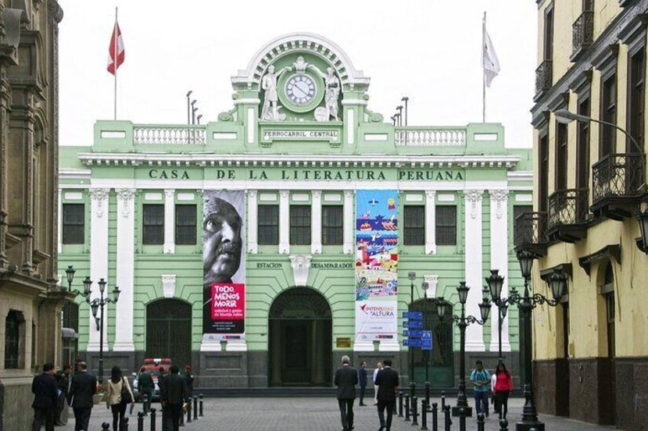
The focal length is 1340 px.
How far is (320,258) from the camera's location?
59.9 meters

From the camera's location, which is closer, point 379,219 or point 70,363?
point 70,363

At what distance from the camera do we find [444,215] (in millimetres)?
60583

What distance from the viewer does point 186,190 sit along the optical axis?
5983cm

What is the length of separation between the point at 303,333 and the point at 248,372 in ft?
15.1

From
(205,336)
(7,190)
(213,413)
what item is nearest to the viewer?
(7,190)

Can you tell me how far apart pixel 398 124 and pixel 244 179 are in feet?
41.9

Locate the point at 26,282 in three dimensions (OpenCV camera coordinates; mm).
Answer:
(-6106, 1374, 27496)

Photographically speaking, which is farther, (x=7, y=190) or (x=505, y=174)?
(x=505, y=174)

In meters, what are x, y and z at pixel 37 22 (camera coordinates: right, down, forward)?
(-7.01, -4.74, 32.80)

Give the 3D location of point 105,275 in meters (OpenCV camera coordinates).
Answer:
(-9.72, 2.66, 59.42)

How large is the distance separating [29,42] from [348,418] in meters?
11.5

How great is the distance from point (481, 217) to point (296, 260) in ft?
28.0

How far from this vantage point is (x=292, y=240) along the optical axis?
59971mm

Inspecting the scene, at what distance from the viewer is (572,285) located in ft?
115

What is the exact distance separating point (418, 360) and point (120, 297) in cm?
1354

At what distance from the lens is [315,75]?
197 feet

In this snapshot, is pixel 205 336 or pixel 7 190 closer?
pixel 7 190

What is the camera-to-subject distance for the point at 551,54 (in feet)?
126

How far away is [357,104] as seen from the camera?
197 feet

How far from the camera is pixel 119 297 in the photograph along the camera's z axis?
5917cm

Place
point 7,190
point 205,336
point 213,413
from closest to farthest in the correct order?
point 7,190
point 213,413
point 205,336

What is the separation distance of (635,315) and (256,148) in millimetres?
33307
